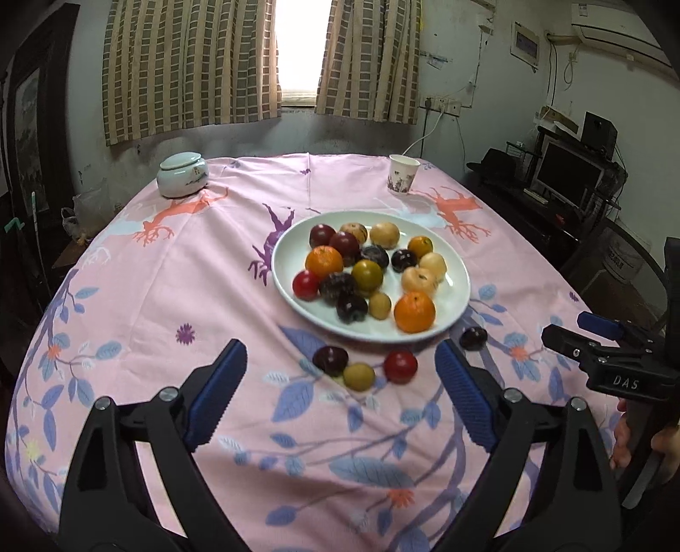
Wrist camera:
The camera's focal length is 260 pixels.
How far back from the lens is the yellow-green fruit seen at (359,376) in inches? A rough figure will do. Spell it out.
nine inches
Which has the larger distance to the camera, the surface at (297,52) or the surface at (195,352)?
the surface at (297,52)
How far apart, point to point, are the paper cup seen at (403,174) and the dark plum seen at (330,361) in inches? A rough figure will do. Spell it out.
eighteen inches
